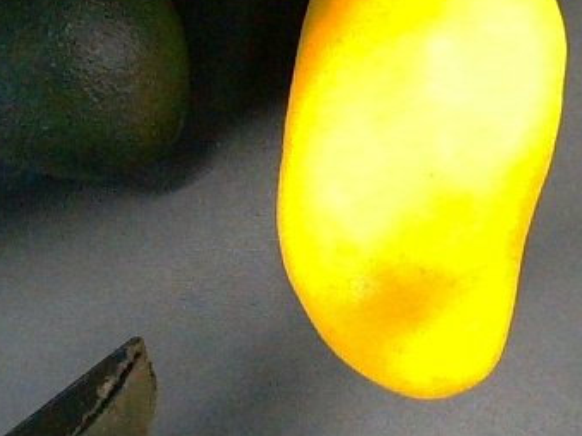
Does dragging the mango leftward take it away from the middle of the image?
No
Would turning the camera right swing it away from or toward the mango?
Toward
